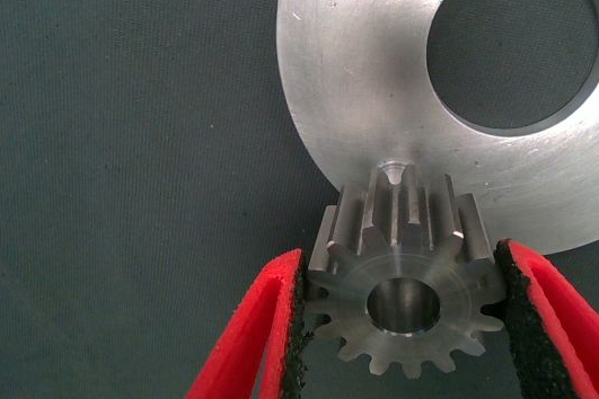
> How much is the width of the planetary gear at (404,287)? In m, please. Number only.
0.038
